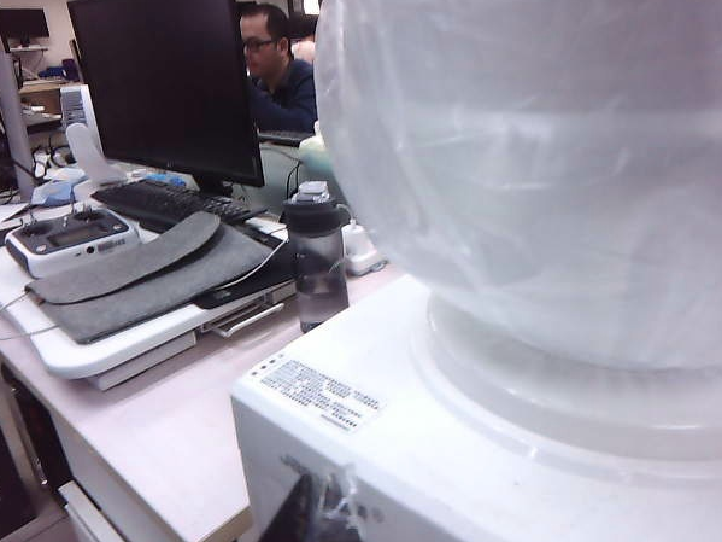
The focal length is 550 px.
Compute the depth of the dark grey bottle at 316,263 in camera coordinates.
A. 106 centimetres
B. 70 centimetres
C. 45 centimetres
B. 70 centimetres
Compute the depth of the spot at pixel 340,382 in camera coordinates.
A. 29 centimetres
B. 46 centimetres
A. 29 centimetres
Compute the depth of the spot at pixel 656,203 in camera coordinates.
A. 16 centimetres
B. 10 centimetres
A. 16 centimetres
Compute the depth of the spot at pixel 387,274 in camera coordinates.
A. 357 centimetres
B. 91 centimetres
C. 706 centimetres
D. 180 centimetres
B. 91 centimetres
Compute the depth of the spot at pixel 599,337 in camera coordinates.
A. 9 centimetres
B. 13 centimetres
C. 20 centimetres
C. 20 centimetres
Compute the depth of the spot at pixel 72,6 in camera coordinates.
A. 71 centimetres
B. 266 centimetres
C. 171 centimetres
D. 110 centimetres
D. 110 centimetres
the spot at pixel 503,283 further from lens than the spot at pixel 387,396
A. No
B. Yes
A. No
